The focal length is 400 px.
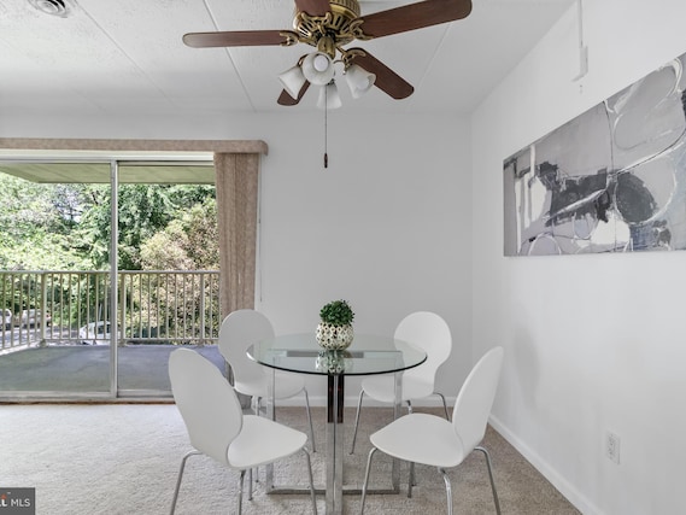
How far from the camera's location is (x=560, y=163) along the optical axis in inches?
85.2

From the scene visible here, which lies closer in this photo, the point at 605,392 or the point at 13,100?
the point at 605,392

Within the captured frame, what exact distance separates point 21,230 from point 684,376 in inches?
191

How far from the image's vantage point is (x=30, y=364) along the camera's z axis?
12.5 feet

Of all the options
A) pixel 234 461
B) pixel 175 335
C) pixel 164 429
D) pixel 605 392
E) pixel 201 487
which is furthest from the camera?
pixel 175 335

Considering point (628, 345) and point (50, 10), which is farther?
point (50, 10)

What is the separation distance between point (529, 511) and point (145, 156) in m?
3.86

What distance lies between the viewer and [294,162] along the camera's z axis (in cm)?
357

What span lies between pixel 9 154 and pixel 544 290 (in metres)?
4.48

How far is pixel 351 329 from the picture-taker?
219 centimetres

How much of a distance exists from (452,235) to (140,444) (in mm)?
2931

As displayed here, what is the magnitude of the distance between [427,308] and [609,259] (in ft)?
6.17

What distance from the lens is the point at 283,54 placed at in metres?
2.57

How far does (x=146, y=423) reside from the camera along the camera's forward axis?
10.1 ft

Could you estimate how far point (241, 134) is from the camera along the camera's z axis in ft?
11.7

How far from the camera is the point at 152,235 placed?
458cm

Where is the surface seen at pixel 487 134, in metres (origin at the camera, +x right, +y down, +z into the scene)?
(1.17, -0.99, 3.25)

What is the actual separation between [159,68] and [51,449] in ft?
8.82

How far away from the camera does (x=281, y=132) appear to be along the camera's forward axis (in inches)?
141

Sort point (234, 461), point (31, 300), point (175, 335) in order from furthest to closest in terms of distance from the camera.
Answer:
point (175, 335), point (31, 300), point (234, 461)

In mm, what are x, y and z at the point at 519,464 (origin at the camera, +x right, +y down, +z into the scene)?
(1088, 1284, 2496)

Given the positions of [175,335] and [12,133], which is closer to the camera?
[12,133]

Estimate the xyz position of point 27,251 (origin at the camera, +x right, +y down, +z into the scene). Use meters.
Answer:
(-2.99, -0.06, 3.75)
